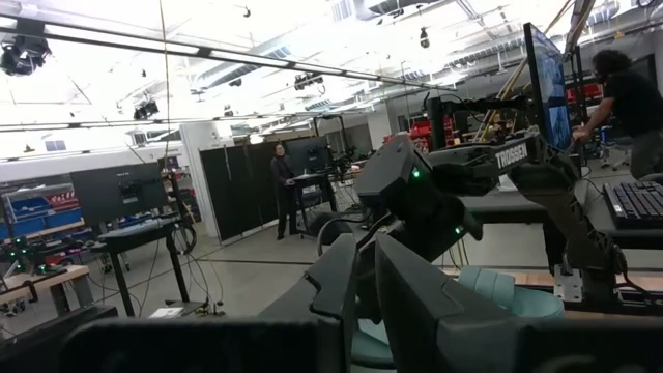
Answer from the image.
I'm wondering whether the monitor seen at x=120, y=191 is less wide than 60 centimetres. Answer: yes
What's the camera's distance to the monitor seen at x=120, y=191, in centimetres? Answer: I'd say 276.7 centimetres.
